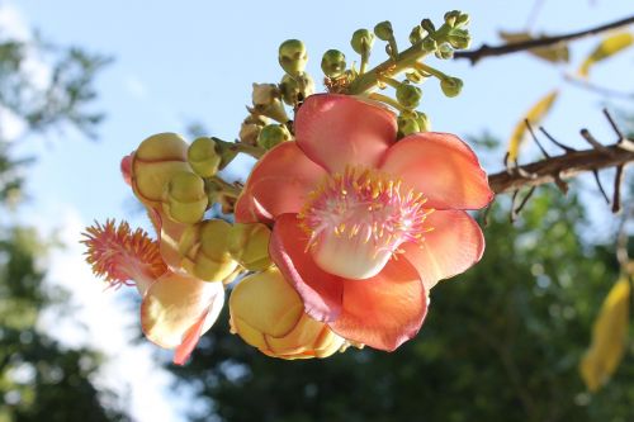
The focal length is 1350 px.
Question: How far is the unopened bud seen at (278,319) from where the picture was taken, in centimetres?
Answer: 43.5 cm

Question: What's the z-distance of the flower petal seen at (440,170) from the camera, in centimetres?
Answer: 45.3 cm

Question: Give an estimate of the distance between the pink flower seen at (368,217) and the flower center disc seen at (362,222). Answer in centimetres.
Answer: 0.3 cm

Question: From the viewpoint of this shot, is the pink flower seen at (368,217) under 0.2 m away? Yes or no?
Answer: no

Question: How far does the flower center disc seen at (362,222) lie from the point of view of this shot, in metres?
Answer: 0.450 m

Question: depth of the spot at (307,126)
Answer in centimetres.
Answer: 43.8 cm

